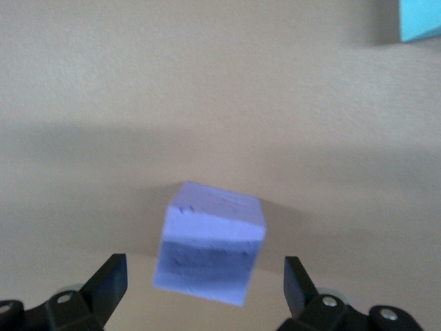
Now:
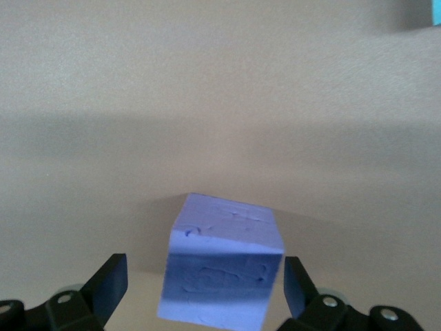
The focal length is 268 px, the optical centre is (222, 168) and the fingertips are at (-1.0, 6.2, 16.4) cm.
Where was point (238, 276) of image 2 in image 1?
[225, 250]
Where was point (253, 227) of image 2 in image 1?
[240, 209]
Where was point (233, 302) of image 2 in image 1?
[220, 274]
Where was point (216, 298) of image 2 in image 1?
[204, 271]
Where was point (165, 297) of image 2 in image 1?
[160, 268]
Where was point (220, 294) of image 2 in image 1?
[208, 267]
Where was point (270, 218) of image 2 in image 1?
[256, 205]
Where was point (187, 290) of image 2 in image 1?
[179, 262]
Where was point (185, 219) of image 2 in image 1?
[180, 199]
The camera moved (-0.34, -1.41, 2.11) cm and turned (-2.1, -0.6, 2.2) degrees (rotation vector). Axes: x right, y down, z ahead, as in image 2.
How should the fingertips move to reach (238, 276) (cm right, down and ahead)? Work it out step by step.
Match in image 1: (225, 250)
Lens distortion: small
With the camera's turn undone = (225, 250) rotated by (2.1, 0.6, -2.2) degrees = (231, 239)
Shift in y = 239 - 276 = -37 px
Pixels from centre = 239 - 168 = 71 px
Depth = (focal length * move down - pixels from centre * move ahead) / shift = (268 * (-1.41) - 71 * 2.11) / (-37) = (-377.88 - 149.81) / (-37) = -527.69 / (-37) = 14.3 cm
Right of the camera = (x - centre x) * depth / focal length = (238 - 222) * 14.3 / 268 = 0.9 cm
Down from the camera = (y - centre y) * depth / focal length = (276 - 168) * 14.3 / 268 = 5.8 cm
From the fingertips = (right, down, depth) - fingertips = (0.9, 5.8, 14.3) - (-1.0, 6.2, 16.4) = (1.9, -0.4, -2.1) cm
Is that point where the fingertips would close? yes
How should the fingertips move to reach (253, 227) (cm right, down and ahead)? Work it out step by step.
Match in image 1: (240, 209)
Lens distortion: small
With the camera's turn undone = (240, 209) rotated by (2.1, 0.6, -2.2) degrees = (244, 198)
Shift in y = 198 - 227 = -29 px
Pixels from centre = 198 - 168 = 30 px
Depth = (focal length * move down - pixels from centre * move ahead) / shift = (268 * (-1.41) - 30 * 2.11) / (-29) = (-377.88 - 63.3) / (-29) = -441.18 / (-29) = 15.2 cm
Right of the camera = (x - centre x) * depth / focal length = (253 - 222) * 15.2 / 268 = 1.8 cm
Down from the camera = (y - centre y) * depth / focal length = (227 - 168) * 15.2 / 268 = 3.3 cm
From the fingertips = (right, down, depth) - fingertips = (1.8, 3.3, 15.2) - (-1.0, 6.2, 16.4) = (2.8, -2.9, -1.2) cm
Is that point where the fingertips would close? no
